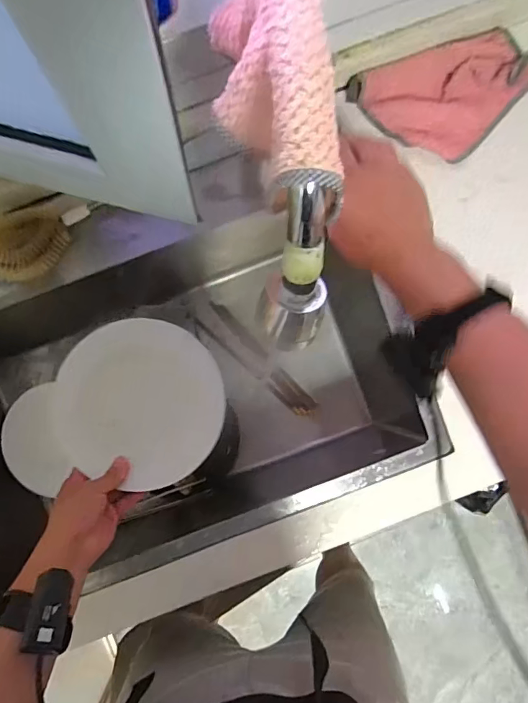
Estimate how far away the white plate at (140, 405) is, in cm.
60.7
